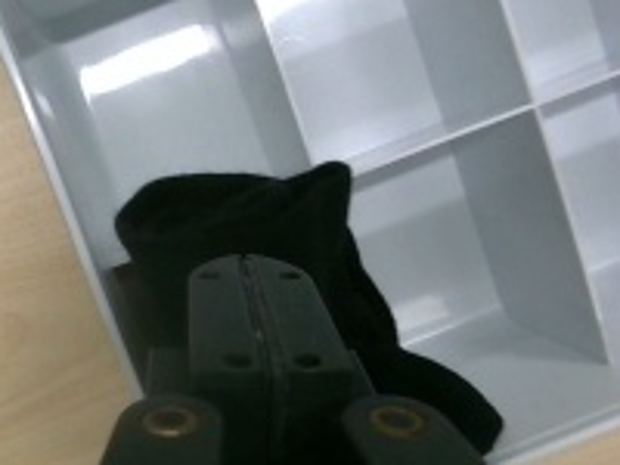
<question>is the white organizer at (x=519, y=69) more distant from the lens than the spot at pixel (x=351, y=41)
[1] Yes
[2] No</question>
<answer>[2]</answer>
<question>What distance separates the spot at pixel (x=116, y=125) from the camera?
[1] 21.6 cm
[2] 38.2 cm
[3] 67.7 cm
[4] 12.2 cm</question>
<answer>[1]</answer>
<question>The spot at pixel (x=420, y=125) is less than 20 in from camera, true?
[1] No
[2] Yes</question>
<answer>[2]</answer>
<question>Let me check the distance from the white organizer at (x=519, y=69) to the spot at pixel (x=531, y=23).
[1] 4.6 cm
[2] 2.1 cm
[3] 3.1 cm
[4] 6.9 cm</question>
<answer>[4]</answer>
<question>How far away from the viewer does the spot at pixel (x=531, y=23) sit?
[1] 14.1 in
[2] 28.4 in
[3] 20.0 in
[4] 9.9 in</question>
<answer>[4]</answer>
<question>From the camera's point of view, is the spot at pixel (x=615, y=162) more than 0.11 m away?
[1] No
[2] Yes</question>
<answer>[2]</answer>
